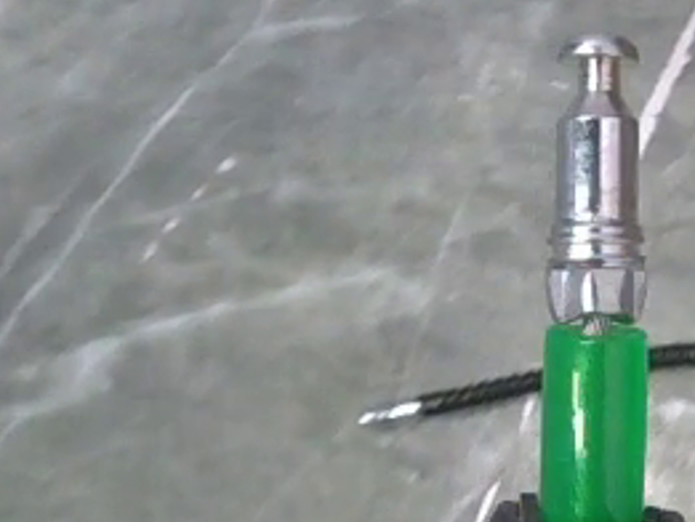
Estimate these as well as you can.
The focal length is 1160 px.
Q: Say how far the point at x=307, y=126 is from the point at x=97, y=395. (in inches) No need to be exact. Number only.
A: 3
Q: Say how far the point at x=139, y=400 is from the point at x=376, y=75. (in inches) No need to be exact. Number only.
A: 4
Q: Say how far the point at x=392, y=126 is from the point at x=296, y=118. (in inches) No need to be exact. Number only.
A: 1
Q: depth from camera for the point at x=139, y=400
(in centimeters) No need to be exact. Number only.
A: 31
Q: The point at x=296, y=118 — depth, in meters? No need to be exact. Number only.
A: 0.31
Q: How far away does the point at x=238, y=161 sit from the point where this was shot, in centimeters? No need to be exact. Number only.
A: 31
